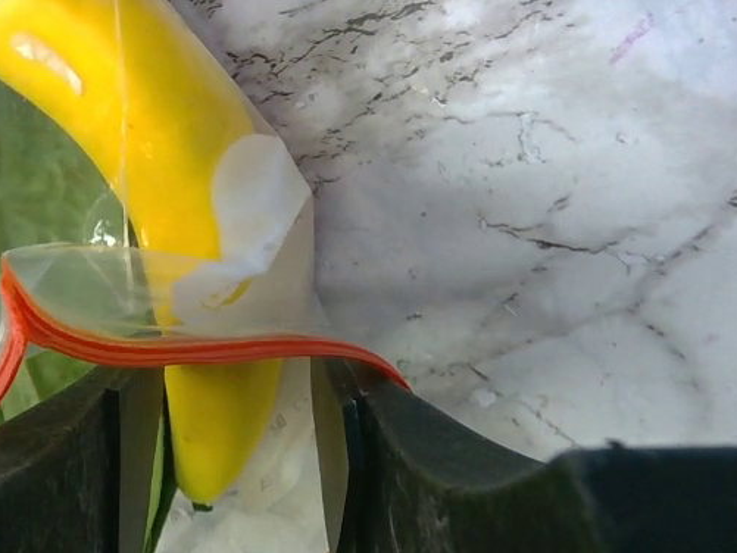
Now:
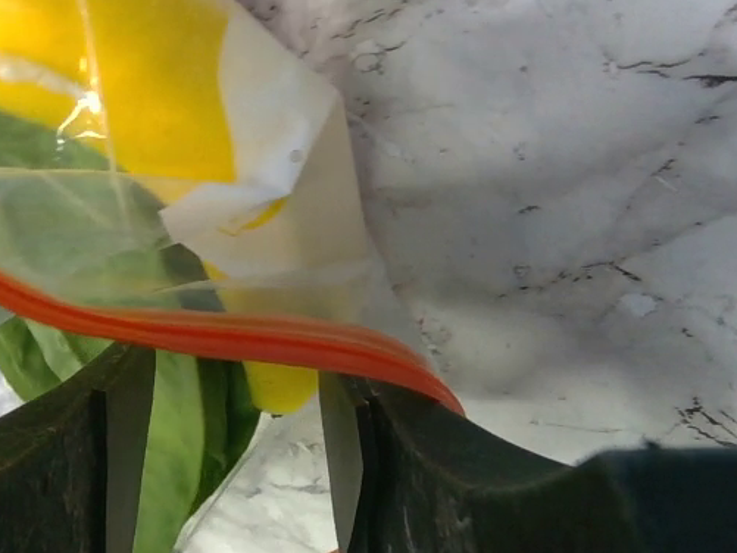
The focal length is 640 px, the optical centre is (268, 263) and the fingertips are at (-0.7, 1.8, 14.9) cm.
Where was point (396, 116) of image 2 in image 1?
[324, 231]
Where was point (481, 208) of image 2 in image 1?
[379, 311]
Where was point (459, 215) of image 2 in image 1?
[362, 314]
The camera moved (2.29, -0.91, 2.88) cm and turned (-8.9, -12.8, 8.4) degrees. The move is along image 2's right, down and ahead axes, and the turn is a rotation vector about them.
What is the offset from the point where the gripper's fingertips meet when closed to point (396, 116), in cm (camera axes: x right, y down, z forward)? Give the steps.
Match in image 1: (324, 231)
Lens distortion: small
Corrected for the turn = (324, 231) rotated by (8.9, 12.8, -8.4) degrees = (463, 106)
Shift in x = 463 - 396 = 67 px
Pixels from centre = 463 - 268 = 195 px
Depth = (focal length × move right - pixels from centre × move ahead) / shift = (640 × 2.29 - 195 × 2.88) / 67 = (1465.6 - 561.6) / 67 = 904 / 67 = 13.5 cm
Right of the camera = (x - centre x) × depth / focal length = (396 - 268) × 13.5 / 640 = 2.7 cm
Down from the camera = (y - centre y) × depth / focal length = (116 - 263) × 13.5 / 640 = -3.1 cm
Offset = (right, down, depth) - fingertips = (2.7, -3.1, 13.5) - (-0.7, 1.8, 14.9) = (3.4, -4.9, -1.4) cm
Would closing now pinch that exact spot? no
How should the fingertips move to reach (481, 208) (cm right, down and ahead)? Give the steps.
Match in image 1: (379, 311)
Lens distortion: small
Corrected for the turn = (379, 311) rotated by (8.9, 12.8, -8.4) degrees = (534, 182)
Shift in x = 534 - 481 = 53 px
Pixels from centre = 534 - 268 = 266 px
Depth = (focal length × move right - pixels from centre × move ahead) / shift = (640 × 2.29 - 266 × 2.88) / 53 = (1465.6 - 766.08) / 53 = 699.52 / 53 = 13.2 cm
Right of the camera = (x - centre x) × depth / focal length = (481 - 268) × 13.2 / 640 = 4.4 cm
Down from the camera = (y - centre y) × depth / focal length = (208 - 263) × 13.2 / 640 = -1.1 cm
Offset = (right, down, depth) - fingertips = (4.4, -1.1, 13.2) - (-0.7, 1.8, 14.9) = (5.1, -2.9, -1.7) cm
Would closing now pinch that exact spot? no
